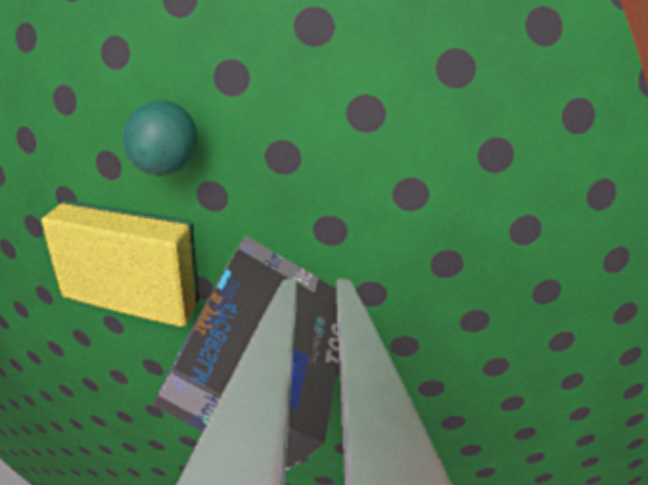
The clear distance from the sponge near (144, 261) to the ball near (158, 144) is 1.6 inches.
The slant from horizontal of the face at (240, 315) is 90 deg.
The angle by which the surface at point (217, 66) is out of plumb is 90 deg.
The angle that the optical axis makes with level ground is 57 deg.
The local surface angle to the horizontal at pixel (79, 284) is 0 deg.
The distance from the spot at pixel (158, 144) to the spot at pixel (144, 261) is 3.5 inches.
